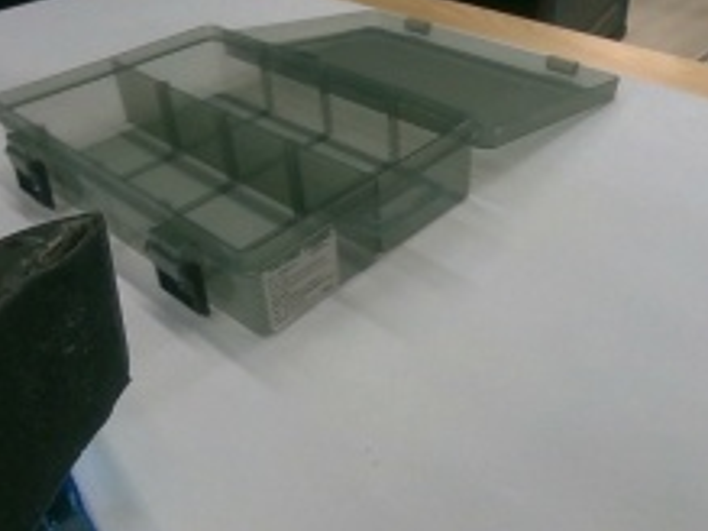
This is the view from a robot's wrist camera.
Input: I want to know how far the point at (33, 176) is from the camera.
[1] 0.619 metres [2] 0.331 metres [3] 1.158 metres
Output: [2] 0.331 metres
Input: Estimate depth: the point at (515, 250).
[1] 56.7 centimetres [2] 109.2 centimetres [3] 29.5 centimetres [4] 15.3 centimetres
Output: [3] 29.5 centimetres
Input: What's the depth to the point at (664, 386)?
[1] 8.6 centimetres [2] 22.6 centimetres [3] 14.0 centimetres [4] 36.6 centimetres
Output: [2] 22.6 centimetres
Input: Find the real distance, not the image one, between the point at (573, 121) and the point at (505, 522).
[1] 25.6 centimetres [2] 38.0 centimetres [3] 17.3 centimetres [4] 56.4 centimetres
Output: [1] 25.6 centimetres
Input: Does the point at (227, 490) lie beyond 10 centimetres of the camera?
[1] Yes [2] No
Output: [1] Yes
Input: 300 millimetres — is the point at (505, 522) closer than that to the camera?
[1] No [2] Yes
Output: [2] Yes
